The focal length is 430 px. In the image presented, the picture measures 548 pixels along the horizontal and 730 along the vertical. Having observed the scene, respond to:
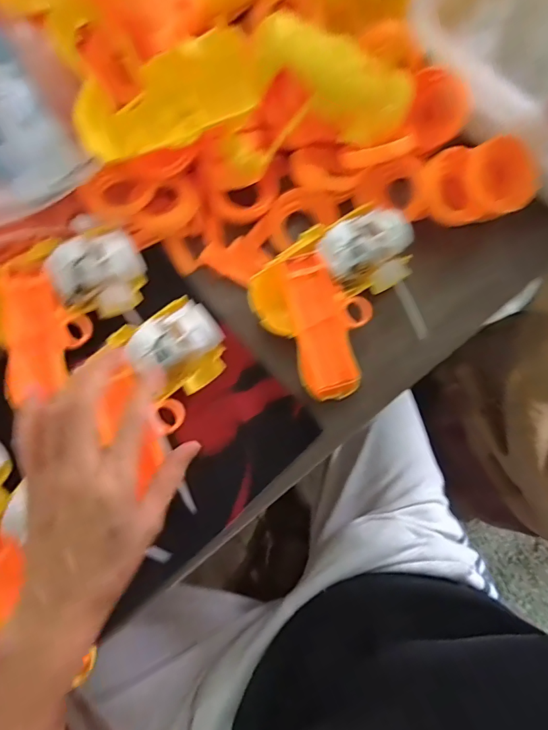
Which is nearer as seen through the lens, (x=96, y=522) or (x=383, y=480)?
(x=96, y=522)

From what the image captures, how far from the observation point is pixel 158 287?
0.393 metres

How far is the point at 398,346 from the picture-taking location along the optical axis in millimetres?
361

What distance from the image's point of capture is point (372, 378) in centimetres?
36.4

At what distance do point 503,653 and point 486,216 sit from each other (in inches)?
12.22

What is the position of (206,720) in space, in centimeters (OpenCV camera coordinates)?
(-6.2, 32.4, 39.4)

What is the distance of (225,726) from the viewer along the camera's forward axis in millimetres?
390

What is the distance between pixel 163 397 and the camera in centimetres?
33.5

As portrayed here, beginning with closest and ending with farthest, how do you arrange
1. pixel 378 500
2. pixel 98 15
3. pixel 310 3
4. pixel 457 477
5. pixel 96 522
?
pixel 96 522
pixel 98 15
pixel 310 3
pixel 378 500
pixel 457 477

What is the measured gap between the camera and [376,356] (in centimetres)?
36.4

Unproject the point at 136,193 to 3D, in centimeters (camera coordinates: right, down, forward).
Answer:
(-11.7, -14.6, 36.7)

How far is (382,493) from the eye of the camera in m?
0.479

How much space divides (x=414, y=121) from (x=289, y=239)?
0.151 metres

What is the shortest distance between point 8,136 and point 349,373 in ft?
1.050

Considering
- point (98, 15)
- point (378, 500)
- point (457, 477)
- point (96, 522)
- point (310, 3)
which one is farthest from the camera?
point (457, 477)

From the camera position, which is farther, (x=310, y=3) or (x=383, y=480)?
(x=383, y=480)

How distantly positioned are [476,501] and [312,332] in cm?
42.9

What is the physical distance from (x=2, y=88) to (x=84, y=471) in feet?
0.969

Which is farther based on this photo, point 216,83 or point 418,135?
point 418,135

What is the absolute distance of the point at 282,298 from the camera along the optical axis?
0.350 meters

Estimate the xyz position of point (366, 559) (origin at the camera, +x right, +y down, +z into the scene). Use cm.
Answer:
(9.1, 19.0, 42.2)

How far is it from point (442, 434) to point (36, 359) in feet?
1.767

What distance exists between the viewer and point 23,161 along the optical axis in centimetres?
33.8
